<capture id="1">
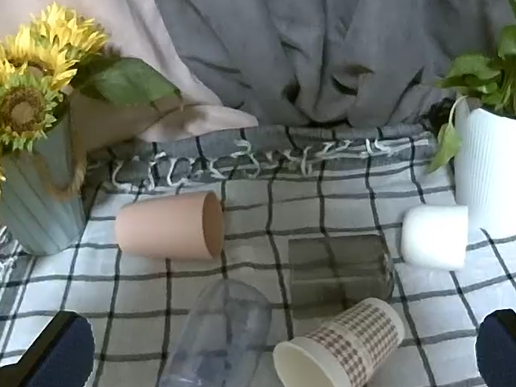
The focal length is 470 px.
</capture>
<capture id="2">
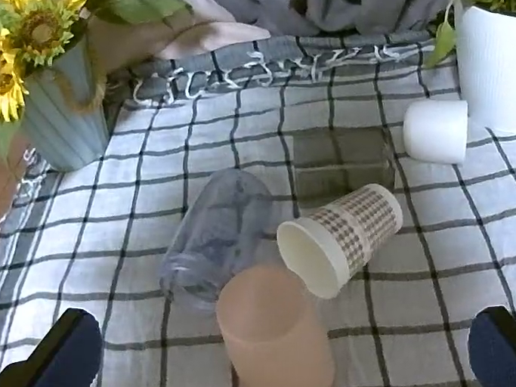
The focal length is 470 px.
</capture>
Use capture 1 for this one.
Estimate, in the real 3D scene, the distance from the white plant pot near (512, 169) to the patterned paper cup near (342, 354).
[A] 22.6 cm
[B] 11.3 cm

A

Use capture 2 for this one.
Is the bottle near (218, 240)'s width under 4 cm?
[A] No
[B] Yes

A

